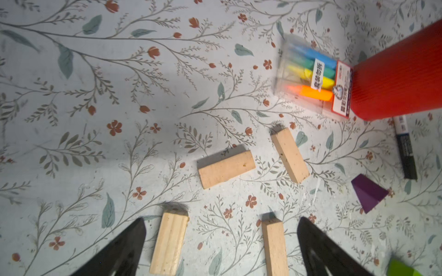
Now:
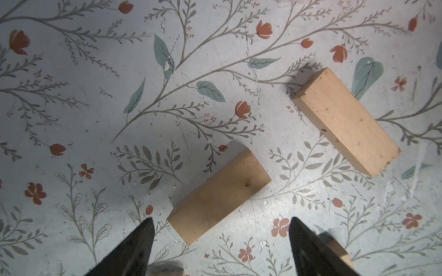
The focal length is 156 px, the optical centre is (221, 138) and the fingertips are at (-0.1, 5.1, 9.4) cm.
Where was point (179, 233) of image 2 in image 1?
[201, 180]
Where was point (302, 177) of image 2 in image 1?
[267, 176]
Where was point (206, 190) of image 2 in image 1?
[224, 160]
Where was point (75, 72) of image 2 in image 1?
[176, 78]
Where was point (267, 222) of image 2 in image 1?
[245, 196]
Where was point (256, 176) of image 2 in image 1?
[249, 162]
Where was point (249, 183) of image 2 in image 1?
[245, 165]
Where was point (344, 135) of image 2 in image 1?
[289, 158]
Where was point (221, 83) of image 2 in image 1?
[243, 115]
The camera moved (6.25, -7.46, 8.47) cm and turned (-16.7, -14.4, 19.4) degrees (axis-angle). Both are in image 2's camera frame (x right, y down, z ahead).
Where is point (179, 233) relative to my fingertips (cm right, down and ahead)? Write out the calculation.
In image 1: (201, 180)
Lens distortion: small
Corrected for the turn = (201, 180) rotated by (16.7, 14.4, -19.4) degrees = (247, 132)
Shift in y = 132 - 233 = -101 px
Pixels from centre = 132 - 138 = -6 px
Depth = (focal length * move down - pixels from centre * move ahead) / shift = (156 * (-7.46) - (-6) * 8.47) / (-101) = (-1163.76 - (-50.82)) / (-101) = -1112.94 / (-101) = 11.0 cm
Right of the camera: about -2.9 cm
Down from the camera: about 6.3 cm
Offset = (right, down, depth) - fingertips = (-2.9, 6.3, 11.0) - (-0.1, 5.1, 9.4) = (-2.8, 1.2, 1.6) cm
Between the fingers? maybe
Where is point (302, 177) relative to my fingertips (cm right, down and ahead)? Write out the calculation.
In image 1: (267, 176)
Lens distortion: small
Corrected for the turn = (267, 176) rotated by (16.7, 14.4, -19.4) degrees = (316, 106)
Shift in y = 106 - 177 = -71 px
Pixels from centre = 106 - 138 = -32 px
Depth = (focal length * move down - pixels from centre * move ahead) / shift = (156 * (-7.46) - (-32) * 8.47) / (-71) = (-1163.76 - (-271.04)) / (-71) = -892.72 / (-71) = 12.6 cm
Right of the camera = (x - centre x) * depth / focal length = (302 - 221) * 12.6 / 156 = 6.5 cm
Down from the camera = (y - centre y) * depth / focal length = (177 - 138) * 12.6 / 156 = 3.1 cm
Offset = (right, down, depth) - fingertips = (6.5, 3.1, 12.6) - (-0.1, 5.1, 9.4) = (6.6, -2.0, 3.2) cm
Between the fingers? no
